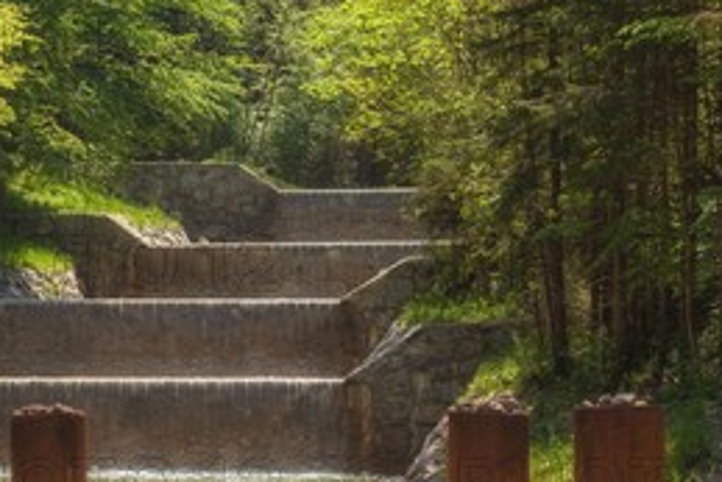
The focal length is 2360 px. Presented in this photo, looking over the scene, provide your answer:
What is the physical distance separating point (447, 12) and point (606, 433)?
2913 centimetres

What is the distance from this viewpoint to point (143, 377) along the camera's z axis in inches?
1364

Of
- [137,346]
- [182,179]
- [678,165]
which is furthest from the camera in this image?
[182,179]

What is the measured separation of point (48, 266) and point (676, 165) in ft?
52.4

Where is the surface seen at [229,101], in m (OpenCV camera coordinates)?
(-3.08, -3.28, 55.55)

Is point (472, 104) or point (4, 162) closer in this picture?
point (472, 104)

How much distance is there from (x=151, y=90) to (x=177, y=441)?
597 inches

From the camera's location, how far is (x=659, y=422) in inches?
377

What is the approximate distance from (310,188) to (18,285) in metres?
16.4

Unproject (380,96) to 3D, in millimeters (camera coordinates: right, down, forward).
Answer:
(339, -2574, 42274)

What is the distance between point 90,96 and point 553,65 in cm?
1574

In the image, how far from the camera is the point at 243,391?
105ft

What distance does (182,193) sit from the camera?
161 ft

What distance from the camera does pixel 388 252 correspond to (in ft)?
133

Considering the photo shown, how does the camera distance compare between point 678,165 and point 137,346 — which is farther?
point 137,346

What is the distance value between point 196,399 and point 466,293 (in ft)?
17.8

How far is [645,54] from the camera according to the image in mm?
27775

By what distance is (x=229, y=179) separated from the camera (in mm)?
48879

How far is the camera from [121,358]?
117 ft

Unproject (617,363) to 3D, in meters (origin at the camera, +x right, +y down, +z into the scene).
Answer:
(3.22, 1.55, 30.06)

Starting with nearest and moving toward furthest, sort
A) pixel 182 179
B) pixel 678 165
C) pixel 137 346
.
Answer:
pixel 678 165
pixel 137 346
pixel 182 179

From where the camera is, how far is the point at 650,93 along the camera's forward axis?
2778 centimetres
